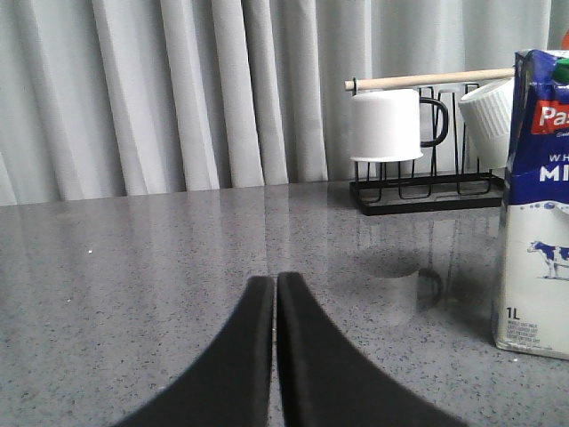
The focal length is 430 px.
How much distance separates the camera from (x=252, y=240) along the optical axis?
1.751 ft

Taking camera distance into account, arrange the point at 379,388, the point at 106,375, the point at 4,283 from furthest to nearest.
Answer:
the point at 4,283
the point at 106,375
the point at 379,388

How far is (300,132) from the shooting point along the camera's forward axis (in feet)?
2.558

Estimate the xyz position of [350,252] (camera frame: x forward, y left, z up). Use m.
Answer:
(0.483, -0.073, -0.065)

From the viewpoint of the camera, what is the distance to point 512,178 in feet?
0.902

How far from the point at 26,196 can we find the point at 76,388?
60.3 centimetres

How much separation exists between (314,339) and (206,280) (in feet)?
1.228

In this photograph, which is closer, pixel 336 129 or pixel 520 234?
pixel 520 234

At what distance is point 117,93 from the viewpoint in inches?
28.51

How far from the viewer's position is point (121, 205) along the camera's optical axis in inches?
28.23

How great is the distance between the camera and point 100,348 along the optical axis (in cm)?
34.3

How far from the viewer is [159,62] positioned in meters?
0.746

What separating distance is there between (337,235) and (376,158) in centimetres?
11.1

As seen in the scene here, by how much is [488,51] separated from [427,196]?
1.013 feet

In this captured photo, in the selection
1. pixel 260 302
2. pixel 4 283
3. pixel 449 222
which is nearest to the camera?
pixel 260 302

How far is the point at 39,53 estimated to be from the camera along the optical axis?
698mm

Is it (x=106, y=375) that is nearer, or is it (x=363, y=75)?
(x=106, y=375)

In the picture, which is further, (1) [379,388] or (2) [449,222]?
(2) [449,222]

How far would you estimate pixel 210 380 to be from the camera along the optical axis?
0.068m

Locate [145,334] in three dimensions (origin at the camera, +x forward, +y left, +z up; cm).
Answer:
(35.6, 11.3, -11.4)

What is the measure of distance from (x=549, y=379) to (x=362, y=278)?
175 mm

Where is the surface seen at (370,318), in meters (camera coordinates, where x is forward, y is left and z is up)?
(0.355, -0.069, -0.102)

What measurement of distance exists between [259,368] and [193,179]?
0.720 m
